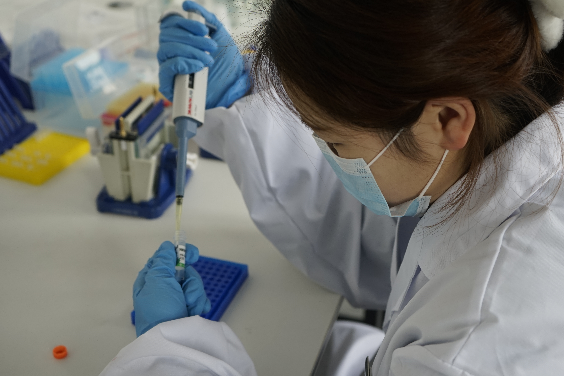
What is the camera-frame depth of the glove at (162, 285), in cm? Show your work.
Opposite edges: (193, 245), (137, 336)
Real span across the line of sight ≈ 10.7 cm
Span in pixels = √((193 − 137)² + (336 − 245)²) = 107 px
Focal length ≈ 770 px
Depth = focal length × real span ÷ span in pixels = 770 × 10.7 ÷ 107 = 77.0 cm
